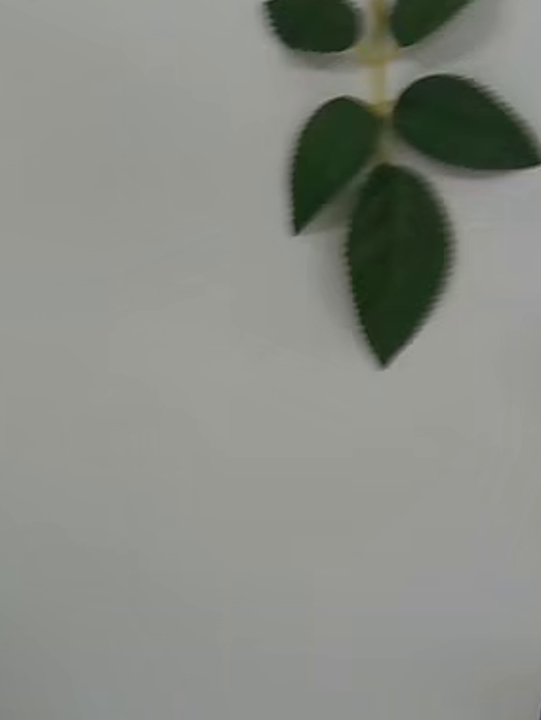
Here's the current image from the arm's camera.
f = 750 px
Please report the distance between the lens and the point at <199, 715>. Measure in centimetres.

29.1 cm

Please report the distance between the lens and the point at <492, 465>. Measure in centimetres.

28.2 cm

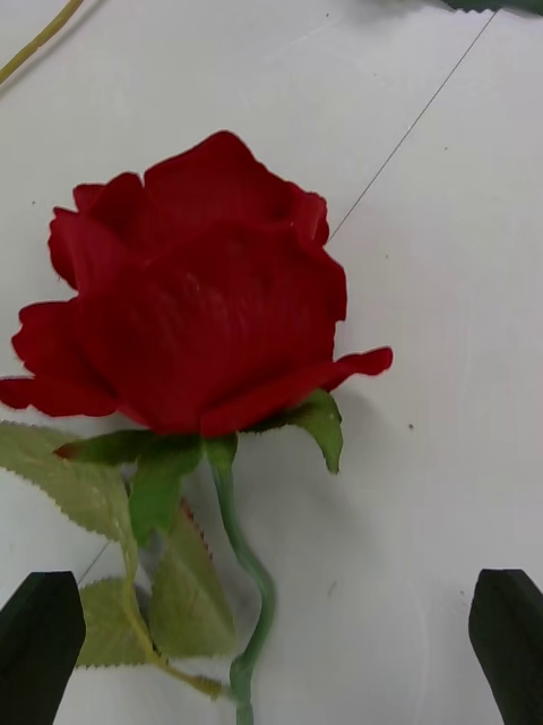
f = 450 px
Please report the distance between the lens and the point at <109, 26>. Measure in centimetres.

15.7 cm

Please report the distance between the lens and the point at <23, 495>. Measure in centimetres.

15.7 cm

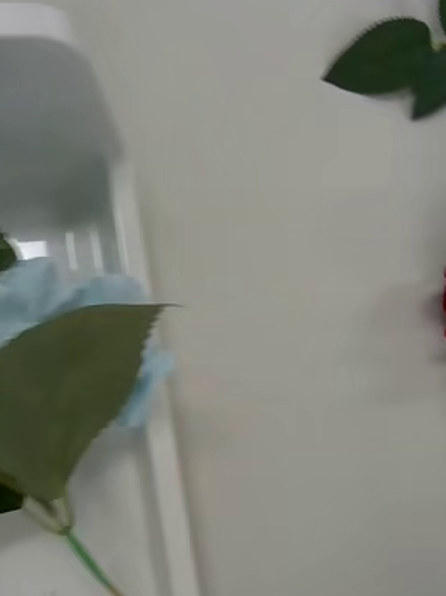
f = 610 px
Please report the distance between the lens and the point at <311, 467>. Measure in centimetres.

35.0 cm

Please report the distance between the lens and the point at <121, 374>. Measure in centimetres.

25.9 cm

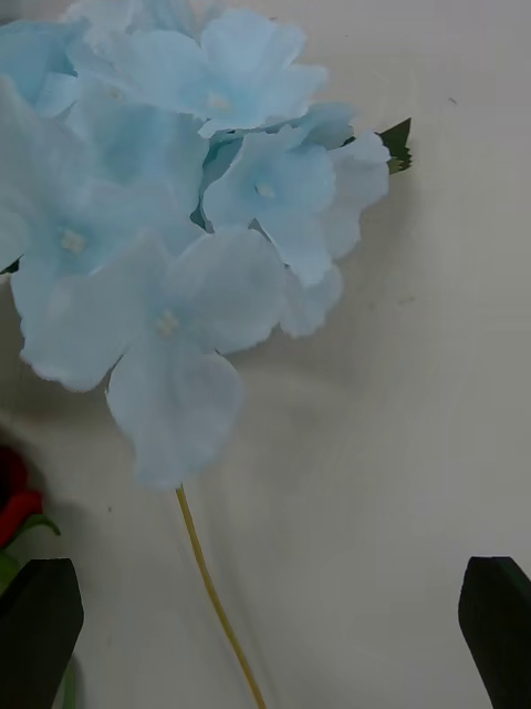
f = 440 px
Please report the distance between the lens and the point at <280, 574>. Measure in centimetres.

17.5 cm

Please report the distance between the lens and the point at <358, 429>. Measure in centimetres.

17.1 cm

